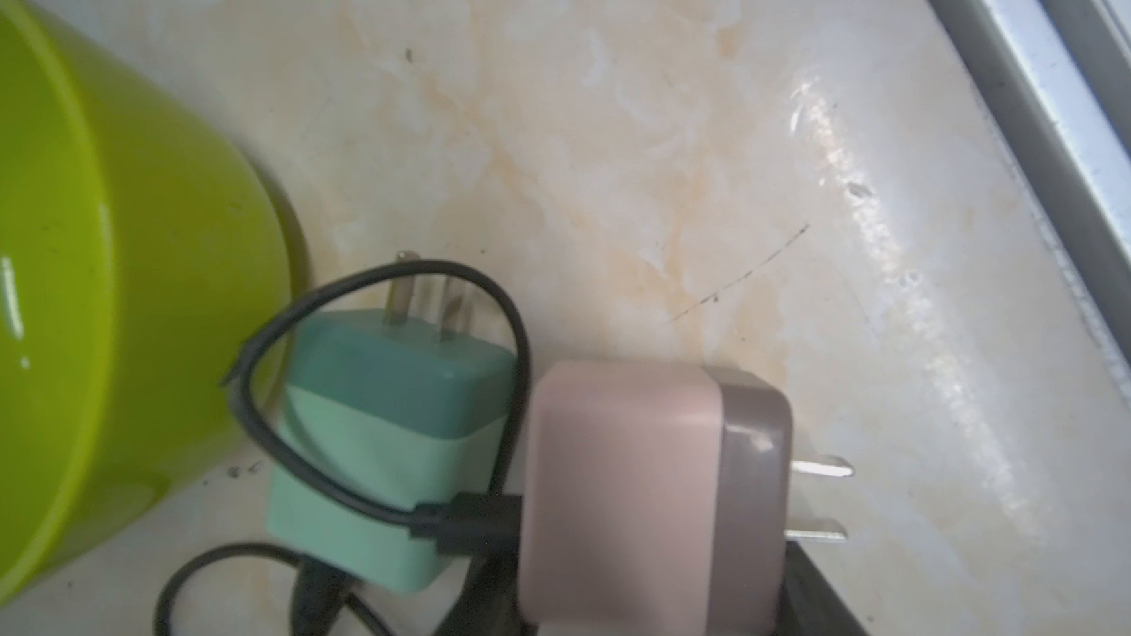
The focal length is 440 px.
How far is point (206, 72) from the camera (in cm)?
12.2
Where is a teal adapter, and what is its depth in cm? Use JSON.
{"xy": [400, 388], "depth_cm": 8.5}
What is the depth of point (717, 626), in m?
0.070
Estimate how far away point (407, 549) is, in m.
0.085
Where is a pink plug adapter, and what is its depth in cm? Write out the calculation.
Pixel: (655, 535)
Edges: (525, 490), (786, 507)
Span in pixels = sqrt((786 - 525)^2 + (507 - 490)^2) = 262 px
True span ≈ 4.2 cm
Distance = focal length * true span / span in pixels = 440 * 4.2 / 262 = 7.1 cm
